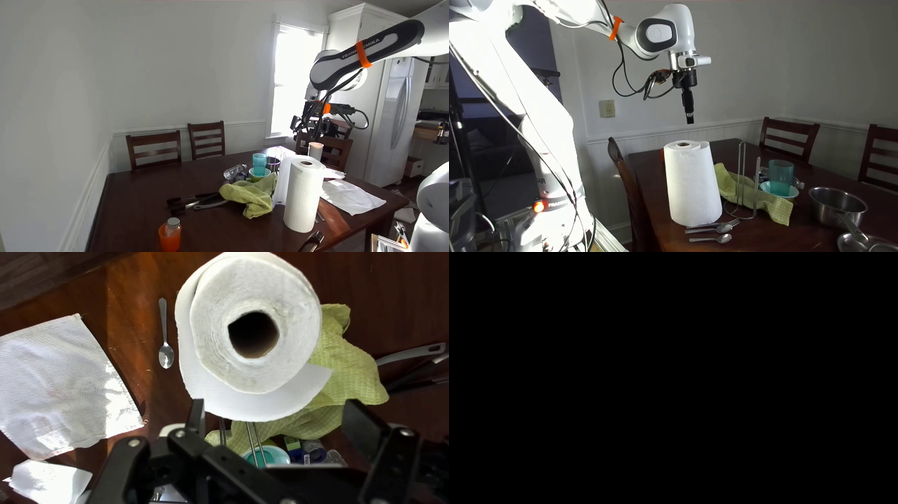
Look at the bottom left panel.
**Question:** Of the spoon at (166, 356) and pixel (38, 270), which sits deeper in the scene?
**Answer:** pixel (38, 270)

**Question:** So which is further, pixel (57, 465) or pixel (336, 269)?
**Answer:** pixel (57, 465)

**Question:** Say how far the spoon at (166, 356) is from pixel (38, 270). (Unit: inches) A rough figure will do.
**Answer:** 39

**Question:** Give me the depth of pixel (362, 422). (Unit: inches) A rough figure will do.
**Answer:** 5

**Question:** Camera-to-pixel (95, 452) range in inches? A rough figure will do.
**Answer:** 24

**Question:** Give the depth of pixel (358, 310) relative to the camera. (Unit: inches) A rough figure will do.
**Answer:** 20

